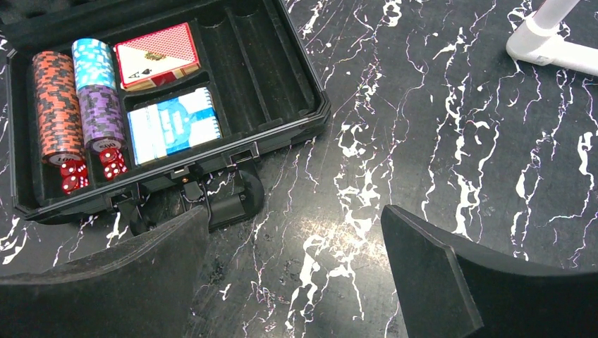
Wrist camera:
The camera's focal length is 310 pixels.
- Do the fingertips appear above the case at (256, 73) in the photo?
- no
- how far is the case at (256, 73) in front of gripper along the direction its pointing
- 24.6 cm
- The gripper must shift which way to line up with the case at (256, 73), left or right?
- left
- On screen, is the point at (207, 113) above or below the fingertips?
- above
